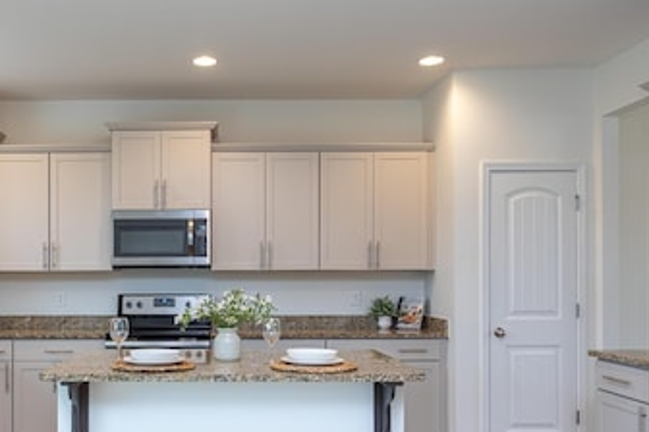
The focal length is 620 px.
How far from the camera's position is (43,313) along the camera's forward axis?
4647 millimetres

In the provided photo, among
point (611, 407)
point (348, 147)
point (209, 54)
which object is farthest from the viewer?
point (348, 147)

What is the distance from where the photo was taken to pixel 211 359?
2740 millimetres

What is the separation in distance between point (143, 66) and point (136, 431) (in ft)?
8.18

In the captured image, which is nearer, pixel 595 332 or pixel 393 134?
pixel 595 332

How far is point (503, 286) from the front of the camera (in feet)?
14.4

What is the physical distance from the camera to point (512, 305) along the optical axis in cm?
438

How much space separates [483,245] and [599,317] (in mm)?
895

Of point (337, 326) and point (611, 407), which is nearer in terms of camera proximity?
point (611, 407)

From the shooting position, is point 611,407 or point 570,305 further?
point 570,305

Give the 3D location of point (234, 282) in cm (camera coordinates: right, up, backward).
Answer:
(-72, -54, -490)

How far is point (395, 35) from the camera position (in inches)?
149

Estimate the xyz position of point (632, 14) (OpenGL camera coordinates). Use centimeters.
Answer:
(160, 104, -369)

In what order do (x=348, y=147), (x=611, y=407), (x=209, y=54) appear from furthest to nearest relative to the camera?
1. (x=348, y=147)
2. (x=209, y=54)
3. (x=611, y=407)

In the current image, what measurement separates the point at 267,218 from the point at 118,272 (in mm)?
1256

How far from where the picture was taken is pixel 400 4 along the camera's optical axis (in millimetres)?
3387

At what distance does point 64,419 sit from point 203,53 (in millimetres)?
2380

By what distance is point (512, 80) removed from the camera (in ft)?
14.9

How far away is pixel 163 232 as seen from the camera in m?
4.45

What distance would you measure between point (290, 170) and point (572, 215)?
1966mm

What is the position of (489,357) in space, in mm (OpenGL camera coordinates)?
(1098, -970, -4300)

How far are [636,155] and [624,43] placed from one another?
2.70 feet

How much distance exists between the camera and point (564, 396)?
4.33m
